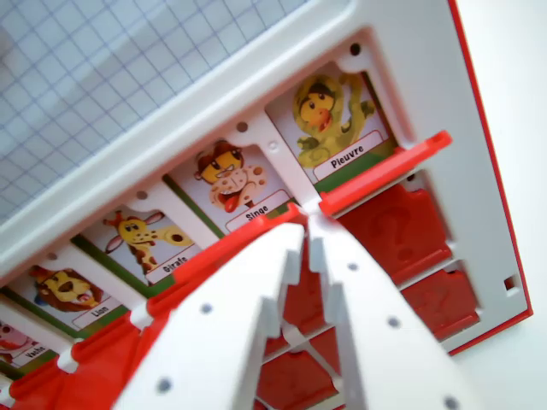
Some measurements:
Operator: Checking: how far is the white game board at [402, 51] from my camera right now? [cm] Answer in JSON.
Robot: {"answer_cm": 7}
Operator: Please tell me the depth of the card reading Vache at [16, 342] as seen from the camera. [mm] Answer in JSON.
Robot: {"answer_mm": 98}
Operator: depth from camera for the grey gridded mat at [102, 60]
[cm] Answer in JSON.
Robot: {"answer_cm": 6}
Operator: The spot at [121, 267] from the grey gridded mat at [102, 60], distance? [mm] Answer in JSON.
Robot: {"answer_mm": 59}
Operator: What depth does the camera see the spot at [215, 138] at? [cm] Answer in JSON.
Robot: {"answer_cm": 7}
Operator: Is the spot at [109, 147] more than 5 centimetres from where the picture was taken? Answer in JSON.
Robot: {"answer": true}
